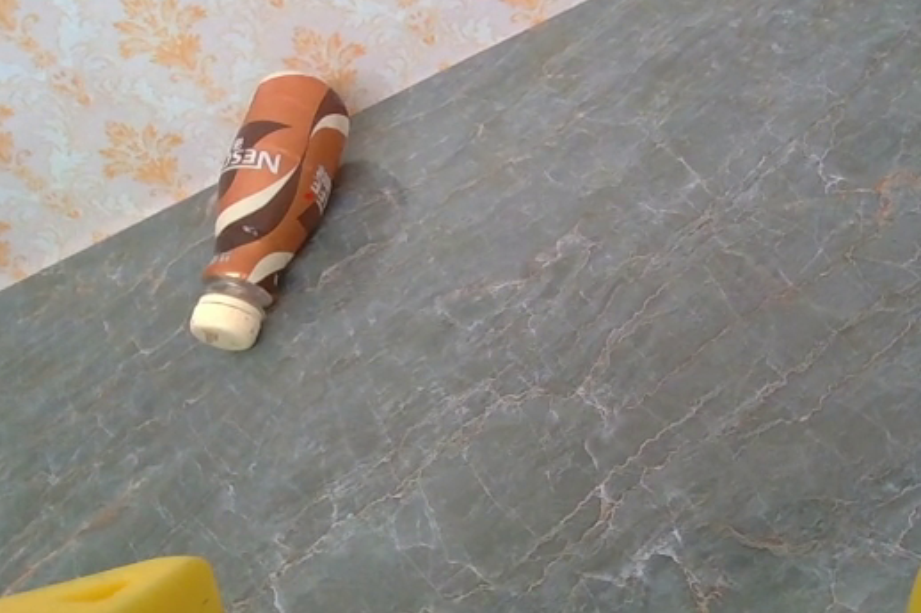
1. Point to a brown bottle, then give the depth in inches.
column 272, row 183, 14.6 inches
